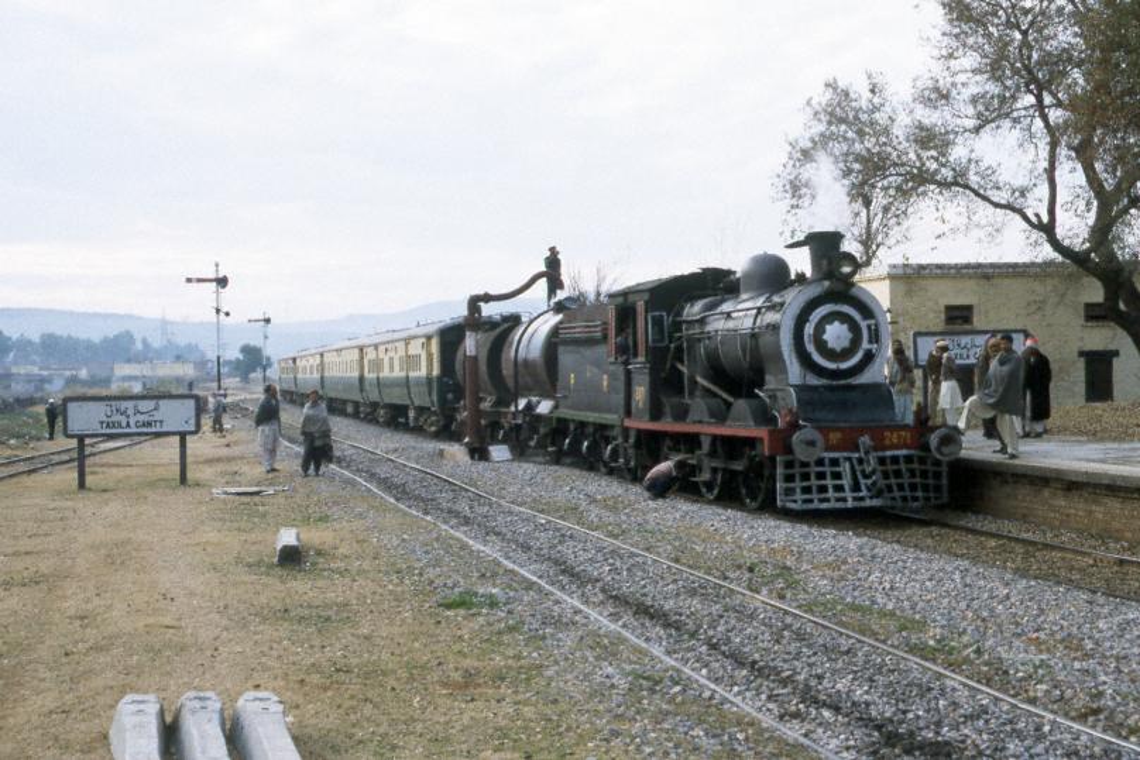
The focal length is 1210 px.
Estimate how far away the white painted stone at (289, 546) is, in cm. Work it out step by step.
Endpoints: (288, 527), (288, 564)
Real size ≈ 36.7 cm
Size in the image = 564 − 527 = 37 px
Depth = focal length × real size / size in the image = 1210 × 36.7 / 37 = 1200.2 cm
